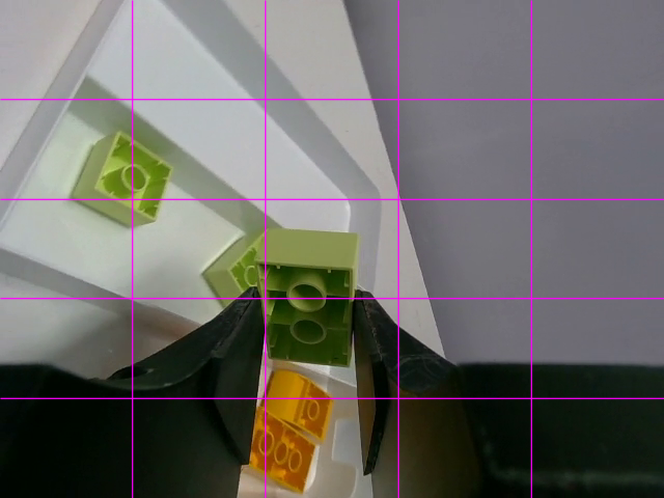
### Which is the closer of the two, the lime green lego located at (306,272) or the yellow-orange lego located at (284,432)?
lime green lego

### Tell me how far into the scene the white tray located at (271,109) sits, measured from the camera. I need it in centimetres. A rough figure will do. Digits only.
31

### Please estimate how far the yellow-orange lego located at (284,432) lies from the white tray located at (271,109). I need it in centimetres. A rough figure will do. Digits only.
23

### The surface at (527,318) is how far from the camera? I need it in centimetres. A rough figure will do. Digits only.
59

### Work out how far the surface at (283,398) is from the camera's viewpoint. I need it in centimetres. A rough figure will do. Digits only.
27

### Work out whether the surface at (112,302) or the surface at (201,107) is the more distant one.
surface at (201,107)

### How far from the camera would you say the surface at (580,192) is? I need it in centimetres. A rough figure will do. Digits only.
49

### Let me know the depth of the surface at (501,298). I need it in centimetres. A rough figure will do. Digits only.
59

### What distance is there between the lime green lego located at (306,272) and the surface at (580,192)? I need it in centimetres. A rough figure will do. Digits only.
49

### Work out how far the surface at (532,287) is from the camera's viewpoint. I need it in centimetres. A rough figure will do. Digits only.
56

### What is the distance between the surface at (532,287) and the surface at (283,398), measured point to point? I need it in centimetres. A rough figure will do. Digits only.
44

